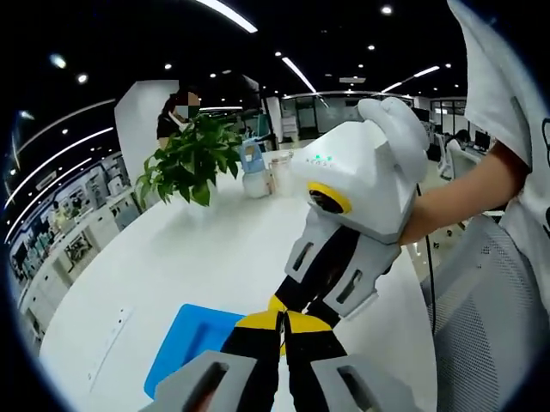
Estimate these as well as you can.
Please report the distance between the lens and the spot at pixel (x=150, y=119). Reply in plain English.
Measured from the camera, the spot at pixel (x=150, y=119) is 186.5 cm away.
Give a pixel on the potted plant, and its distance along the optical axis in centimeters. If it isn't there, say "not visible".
(x=189, y=159), 42.0 cm
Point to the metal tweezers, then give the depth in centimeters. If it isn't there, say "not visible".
not visible
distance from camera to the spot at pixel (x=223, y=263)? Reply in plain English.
The camera's distance to the spot at pixel (x=223, y=263) comes out to 38.6 cm.
